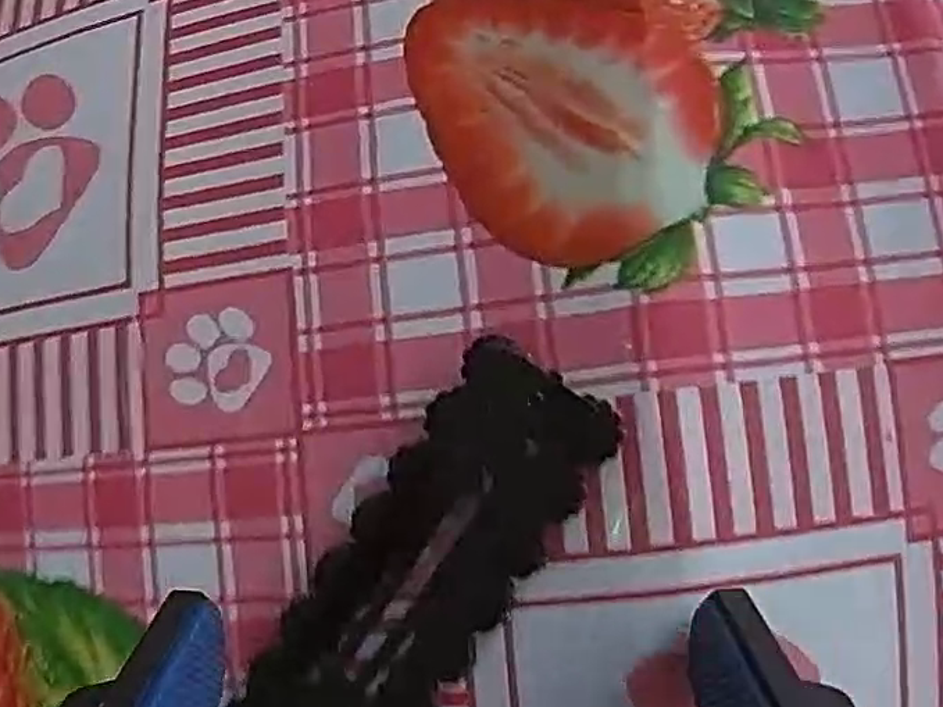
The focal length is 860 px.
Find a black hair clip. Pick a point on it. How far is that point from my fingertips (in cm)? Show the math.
Where the fingertips would meet: at (460, 625), depth ~ 12.9 cm
Black hair clip: at (388, 622), depth ~ 12.9 cm
Ahead = object depth - fingertip depth = 12.9 - 12.9 = 0.0 cm
Right of the fingertips ~ -1.1 cm
Down from the fingertips ~ 0.0 cm
Straight-line distance = sqrt(ahead**2 + right**2 + down**2) = sqrt(0.0**2 + (-1.1)**2 + 0.0**2) = 1.1 cm
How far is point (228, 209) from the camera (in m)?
0.150
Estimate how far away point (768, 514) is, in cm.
12.5
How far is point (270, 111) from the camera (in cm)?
15.1
